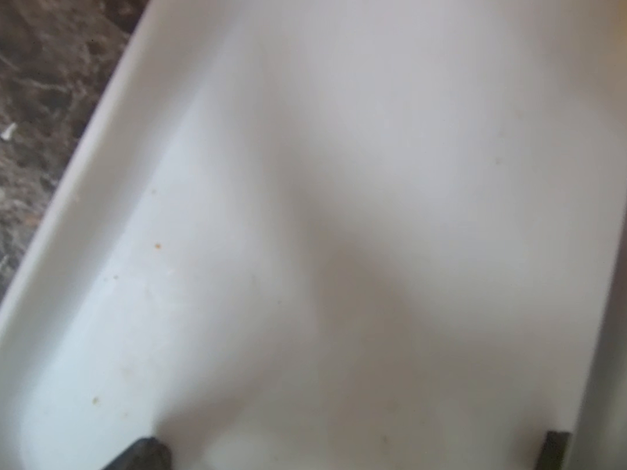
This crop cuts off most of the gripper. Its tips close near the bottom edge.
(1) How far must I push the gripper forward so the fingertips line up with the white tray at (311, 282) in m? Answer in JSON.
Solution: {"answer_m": 0.014}
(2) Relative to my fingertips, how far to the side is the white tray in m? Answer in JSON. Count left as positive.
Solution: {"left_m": 0.011}
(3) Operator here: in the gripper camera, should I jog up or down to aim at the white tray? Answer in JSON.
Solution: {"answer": "up"}
